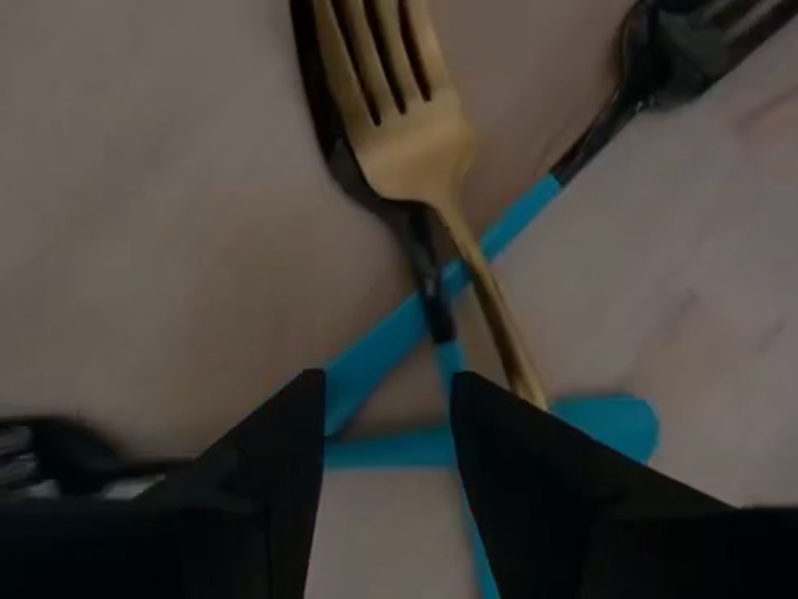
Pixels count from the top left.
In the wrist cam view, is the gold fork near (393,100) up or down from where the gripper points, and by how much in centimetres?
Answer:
5.7 cm up
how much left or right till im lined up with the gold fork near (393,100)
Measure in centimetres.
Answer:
0.1 cm to the left
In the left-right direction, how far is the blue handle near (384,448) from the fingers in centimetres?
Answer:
0.2 cm to the left
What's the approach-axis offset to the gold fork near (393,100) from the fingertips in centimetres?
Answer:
1.8 cm
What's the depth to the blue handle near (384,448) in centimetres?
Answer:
11.4 cm
